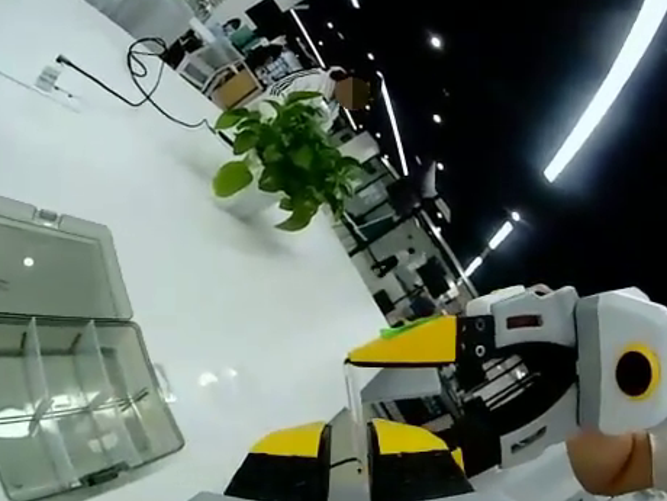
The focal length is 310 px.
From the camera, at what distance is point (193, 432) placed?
0.250 m

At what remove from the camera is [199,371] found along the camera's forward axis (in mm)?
318

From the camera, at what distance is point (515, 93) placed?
2674 millimetres

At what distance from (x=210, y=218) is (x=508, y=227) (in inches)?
188.97

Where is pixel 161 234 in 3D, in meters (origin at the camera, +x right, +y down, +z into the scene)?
(-0.255, -0.030, 0.404)

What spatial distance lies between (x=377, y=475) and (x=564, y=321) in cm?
13.5

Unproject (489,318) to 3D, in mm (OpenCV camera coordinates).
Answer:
(73, 30, 127)

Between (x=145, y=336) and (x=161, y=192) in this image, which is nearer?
(x=145, y=336)

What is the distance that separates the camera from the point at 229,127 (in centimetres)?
58.6

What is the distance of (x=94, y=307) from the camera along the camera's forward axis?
20.6 cm

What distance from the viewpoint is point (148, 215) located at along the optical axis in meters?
0.396

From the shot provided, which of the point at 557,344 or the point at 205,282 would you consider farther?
the point at 205,282

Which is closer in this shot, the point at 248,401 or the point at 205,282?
the point at 248,401

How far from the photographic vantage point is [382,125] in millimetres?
5749

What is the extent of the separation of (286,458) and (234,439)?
0.286 meters

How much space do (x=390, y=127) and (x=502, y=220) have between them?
2752 mm

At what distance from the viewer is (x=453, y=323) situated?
4.89 inches
